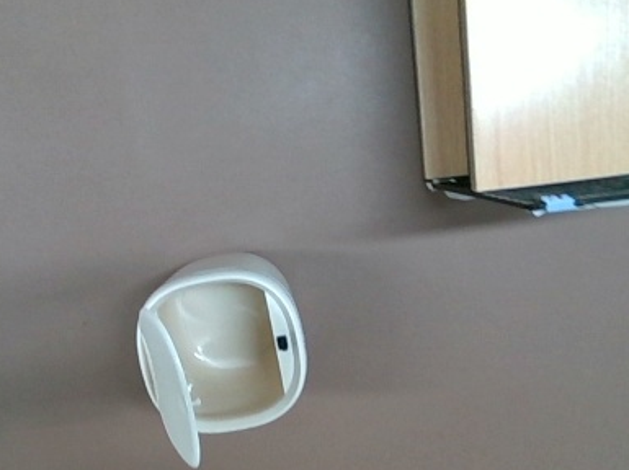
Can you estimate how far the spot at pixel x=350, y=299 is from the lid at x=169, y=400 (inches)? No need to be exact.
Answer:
Straight line: 9 in.
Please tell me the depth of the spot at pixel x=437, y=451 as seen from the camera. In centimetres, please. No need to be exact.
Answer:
Estimated at 66 cm.
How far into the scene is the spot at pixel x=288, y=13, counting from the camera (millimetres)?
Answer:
About 600 mm from the camera.
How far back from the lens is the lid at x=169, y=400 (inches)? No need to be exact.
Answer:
Close to 19 in.
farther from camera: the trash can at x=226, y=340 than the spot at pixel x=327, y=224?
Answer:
no
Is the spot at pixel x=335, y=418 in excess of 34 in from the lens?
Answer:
no
